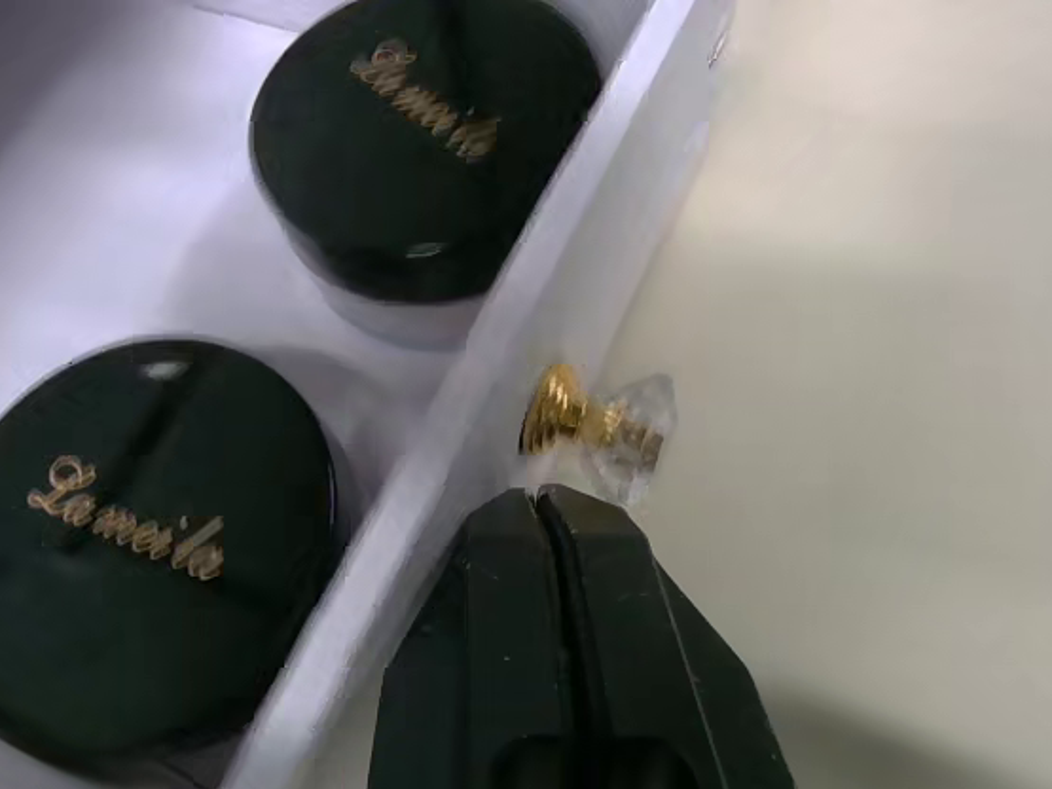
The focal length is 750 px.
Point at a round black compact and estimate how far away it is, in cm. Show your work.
Location: (139, 539)
Endpoints: (25, 745), (238, 354)
Span in pixels = sqrt((238 - 25)^2 + (745 - 354)^2) = 445 px
Real span ≈ 5.2 cm
Distance from the camera = focal length * real span / span in pixels = 750 * 5.2 / 445 = 8.8 cm
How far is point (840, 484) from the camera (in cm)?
11.8
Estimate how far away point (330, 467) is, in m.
0.090
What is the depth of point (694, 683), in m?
0.060
